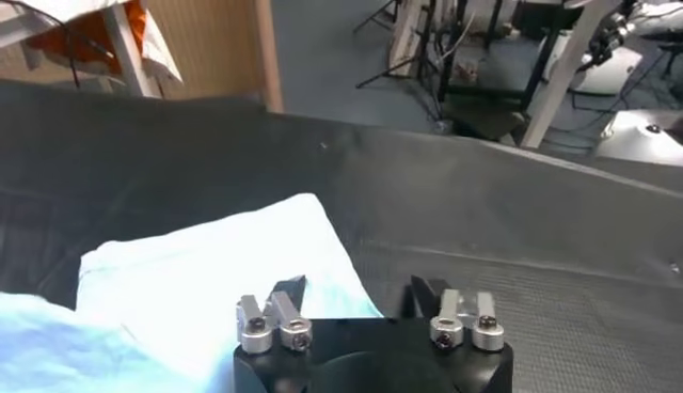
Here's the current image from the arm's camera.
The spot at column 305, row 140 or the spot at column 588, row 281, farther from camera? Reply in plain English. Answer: Of the spot at column 305, row 140 and the spot at column 588, row 281, the one farther from the camera is the spot at column 305, row 140.
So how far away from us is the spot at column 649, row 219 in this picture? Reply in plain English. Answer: Looking through the camera, the spot at column 649, row 219 is about 28.2 centimeters away.
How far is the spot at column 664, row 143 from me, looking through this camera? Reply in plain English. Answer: The photo places the spot at column 664, row 143 at a depth of 133.1 centimeters.
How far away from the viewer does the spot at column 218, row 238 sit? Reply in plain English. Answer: From where the picture was taken, the spot at column 218, row 238 is about 26.4 centimeters away.
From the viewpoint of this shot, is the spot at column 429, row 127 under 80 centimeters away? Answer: no
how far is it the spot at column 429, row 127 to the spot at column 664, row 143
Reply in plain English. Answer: Straight-line distance, the spot at column 429, row 127 to the spot at column 664, row 143: 95.5 centimeters.
